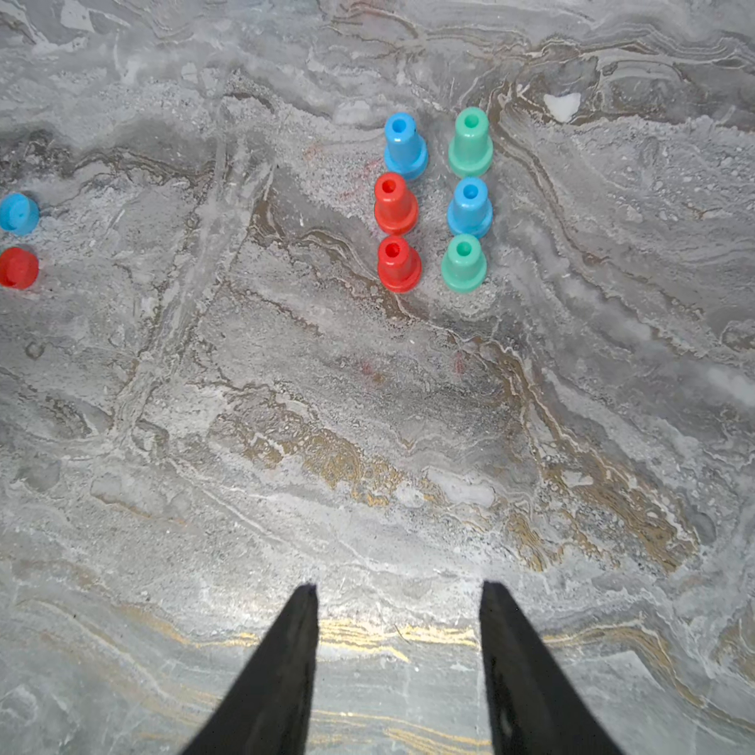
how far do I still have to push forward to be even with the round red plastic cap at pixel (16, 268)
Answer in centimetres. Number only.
21.9

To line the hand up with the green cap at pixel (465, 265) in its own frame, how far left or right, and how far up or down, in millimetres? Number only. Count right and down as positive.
30, -35

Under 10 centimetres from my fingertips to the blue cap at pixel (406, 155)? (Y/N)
N

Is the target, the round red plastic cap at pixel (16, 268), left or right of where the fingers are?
left

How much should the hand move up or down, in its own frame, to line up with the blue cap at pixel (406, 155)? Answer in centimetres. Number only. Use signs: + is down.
-8.1

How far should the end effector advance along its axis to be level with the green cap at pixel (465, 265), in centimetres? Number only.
15.5

